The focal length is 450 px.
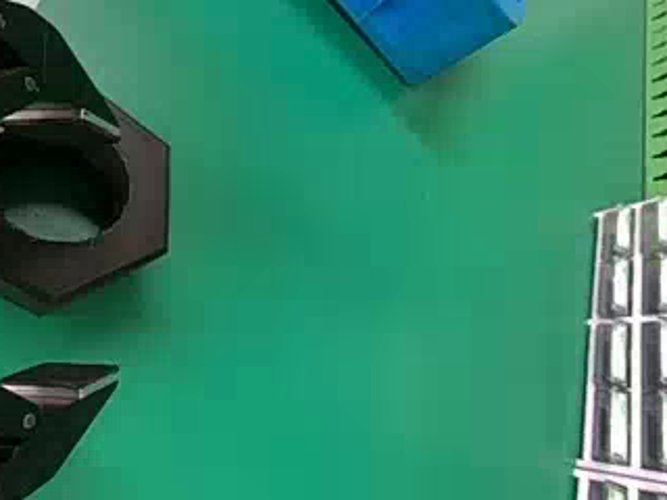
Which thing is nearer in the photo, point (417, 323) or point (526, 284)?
point (417, 323)

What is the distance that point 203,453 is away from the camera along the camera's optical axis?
0.761 feet

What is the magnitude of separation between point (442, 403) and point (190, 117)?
281mm

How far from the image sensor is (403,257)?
14.22 inches

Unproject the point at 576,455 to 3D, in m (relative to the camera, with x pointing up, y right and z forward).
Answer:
(-0.215, 0.253, 0.475)

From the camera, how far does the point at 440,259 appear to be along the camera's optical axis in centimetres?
39.0

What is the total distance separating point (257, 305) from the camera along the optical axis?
0.883ft

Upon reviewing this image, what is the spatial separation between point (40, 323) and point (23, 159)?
0.08 m

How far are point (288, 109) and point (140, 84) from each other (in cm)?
10.1

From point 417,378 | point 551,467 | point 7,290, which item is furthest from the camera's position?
point 551,467

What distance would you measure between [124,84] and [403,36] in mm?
222

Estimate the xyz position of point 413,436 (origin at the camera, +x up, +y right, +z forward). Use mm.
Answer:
(-138, 59, 334)

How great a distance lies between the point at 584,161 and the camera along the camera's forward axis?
2.072 feet

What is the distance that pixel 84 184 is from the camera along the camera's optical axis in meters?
0.22

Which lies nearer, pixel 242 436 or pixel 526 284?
pixel 242 436

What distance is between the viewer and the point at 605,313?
0.53 metres

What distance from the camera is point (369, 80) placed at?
0.37m

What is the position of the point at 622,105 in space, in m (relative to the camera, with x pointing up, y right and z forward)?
(0.246, 0.489, 0.779)

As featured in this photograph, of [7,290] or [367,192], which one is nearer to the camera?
[7,290]

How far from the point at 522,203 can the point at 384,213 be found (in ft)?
0.72

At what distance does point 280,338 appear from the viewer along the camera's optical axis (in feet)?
0.90

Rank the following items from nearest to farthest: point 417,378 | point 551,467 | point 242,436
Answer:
point 242,436 → point 417,378 → point 551,467

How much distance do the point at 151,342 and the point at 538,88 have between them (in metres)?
0.56
